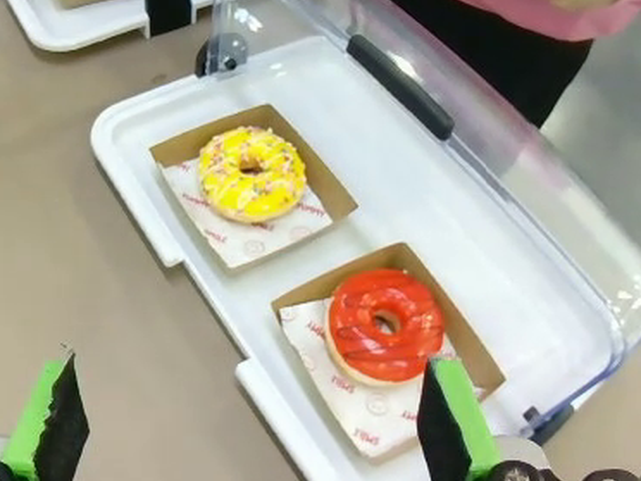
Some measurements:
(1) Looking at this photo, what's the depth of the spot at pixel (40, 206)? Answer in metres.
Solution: 0.511 m.
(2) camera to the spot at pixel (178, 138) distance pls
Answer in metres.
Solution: 0.536 m.
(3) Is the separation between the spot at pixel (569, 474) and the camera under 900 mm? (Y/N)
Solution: Y.
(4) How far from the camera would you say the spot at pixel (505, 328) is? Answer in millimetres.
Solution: 523 mm.
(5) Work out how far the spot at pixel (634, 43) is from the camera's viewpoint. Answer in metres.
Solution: 2.497 m.
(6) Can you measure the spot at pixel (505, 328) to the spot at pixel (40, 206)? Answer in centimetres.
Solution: 42.0 cm.
